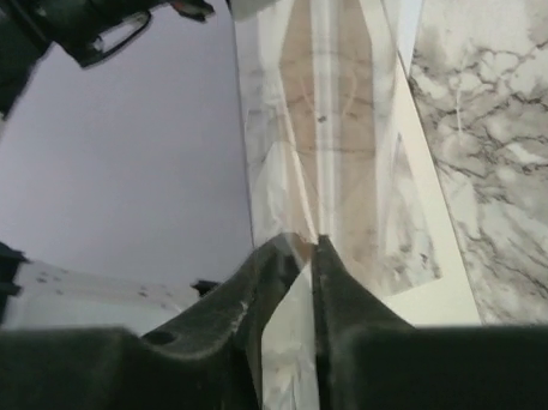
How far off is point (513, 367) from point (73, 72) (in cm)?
78.3

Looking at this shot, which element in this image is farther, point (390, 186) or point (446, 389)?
point (390, 186)

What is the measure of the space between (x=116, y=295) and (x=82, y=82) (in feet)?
1.170

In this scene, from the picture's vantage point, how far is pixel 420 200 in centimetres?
26.0

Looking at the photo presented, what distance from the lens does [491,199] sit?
0.645ft

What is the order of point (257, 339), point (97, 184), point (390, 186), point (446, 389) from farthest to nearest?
point (97, 184) > point (390, 186) > point (257, 339) > point (446, 389)

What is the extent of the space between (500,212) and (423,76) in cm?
8.6

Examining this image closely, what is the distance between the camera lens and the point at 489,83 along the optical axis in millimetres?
185

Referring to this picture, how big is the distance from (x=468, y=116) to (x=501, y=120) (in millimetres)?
23

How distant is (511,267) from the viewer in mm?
190

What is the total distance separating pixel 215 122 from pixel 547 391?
30.82 inches

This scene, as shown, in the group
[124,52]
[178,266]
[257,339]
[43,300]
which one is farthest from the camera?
[178,266]

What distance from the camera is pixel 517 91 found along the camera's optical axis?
0.169 m

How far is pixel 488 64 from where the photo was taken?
184 mm

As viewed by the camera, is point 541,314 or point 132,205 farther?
point 132,205

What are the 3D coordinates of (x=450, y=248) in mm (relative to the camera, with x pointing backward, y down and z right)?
(-236, 23, 91)

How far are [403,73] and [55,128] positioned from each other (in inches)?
25.29

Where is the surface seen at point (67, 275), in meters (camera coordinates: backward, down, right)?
(-0.545, 0.077, -0.227)

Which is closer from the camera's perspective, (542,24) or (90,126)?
(542,24)

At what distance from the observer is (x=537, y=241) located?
0.171 m

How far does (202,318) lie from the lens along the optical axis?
3.33 inches

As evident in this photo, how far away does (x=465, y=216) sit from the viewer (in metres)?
0.218

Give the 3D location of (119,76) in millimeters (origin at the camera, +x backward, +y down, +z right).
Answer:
(-731, -197, -235)
